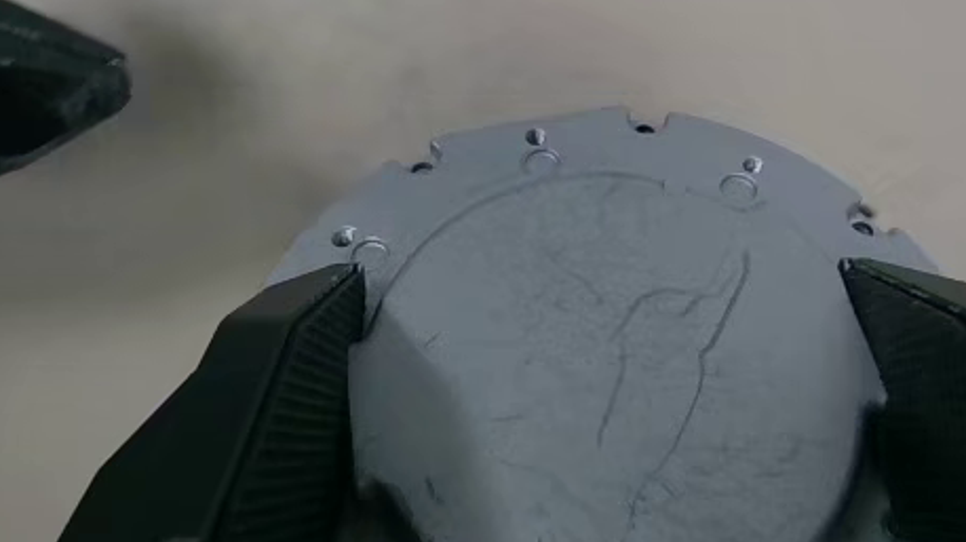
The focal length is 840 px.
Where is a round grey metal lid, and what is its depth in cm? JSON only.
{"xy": [616, 376], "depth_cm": 8.9}
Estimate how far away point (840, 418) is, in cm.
8.5
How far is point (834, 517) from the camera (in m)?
0.079
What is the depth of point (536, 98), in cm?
17.2
